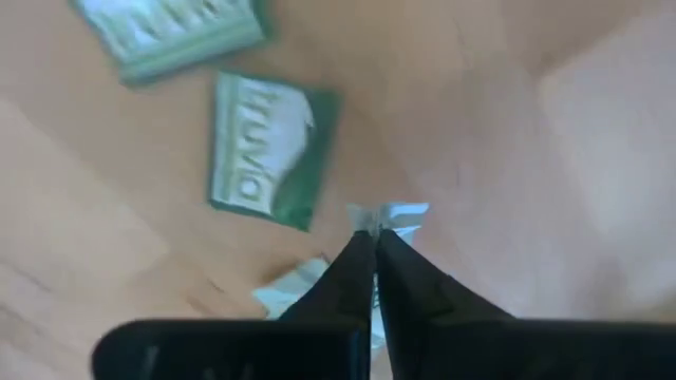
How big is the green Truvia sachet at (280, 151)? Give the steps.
Real size ≈ 3.8 cm
Endpoints: (215, 135), (325, 163)
Apparent size = sqrt((325 - 215)^2 + (163 - 135)^2) = 114 px
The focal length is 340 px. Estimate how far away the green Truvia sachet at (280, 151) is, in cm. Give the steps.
Distance = focal length * real size / apparent size = 340 * 3.8 / 114 = 11.3 cm
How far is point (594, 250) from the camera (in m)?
0.131
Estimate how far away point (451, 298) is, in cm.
6.3
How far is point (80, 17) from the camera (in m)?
0.101
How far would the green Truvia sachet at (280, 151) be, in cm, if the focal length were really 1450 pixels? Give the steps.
Distance = focal length * real size / apparent size = 1450 * 3.8 / 114 = 48.3 cm
